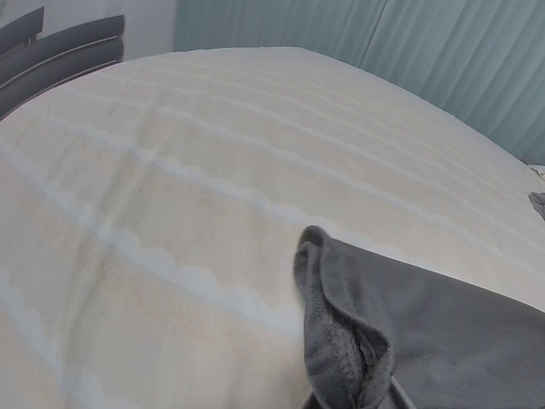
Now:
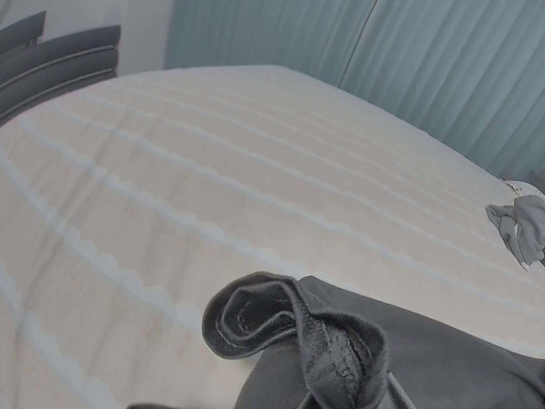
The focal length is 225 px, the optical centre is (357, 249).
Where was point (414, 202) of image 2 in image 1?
[478, 190]
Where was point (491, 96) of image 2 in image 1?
[514, 79]
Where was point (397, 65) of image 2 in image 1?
[419, 46]
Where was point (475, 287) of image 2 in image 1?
[544, 275]
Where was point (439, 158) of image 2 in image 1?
[474, 143]
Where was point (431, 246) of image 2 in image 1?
[507, 236]
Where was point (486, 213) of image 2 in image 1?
[529, 200]
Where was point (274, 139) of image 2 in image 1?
[338, 121]
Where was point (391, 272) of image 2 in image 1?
[490, 264]
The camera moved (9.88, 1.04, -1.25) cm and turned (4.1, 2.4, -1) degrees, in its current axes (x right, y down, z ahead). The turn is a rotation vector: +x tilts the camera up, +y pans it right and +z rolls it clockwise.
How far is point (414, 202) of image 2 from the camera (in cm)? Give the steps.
In image 1: (478, 190)
Lens distortion: too large to triangulate
Depth ≈ 38.6 cm
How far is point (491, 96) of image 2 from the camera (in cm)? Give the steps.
In image 1: (514, 79)
Lens distortion: too large to triangulate
Depth ≈ 114.0 cm
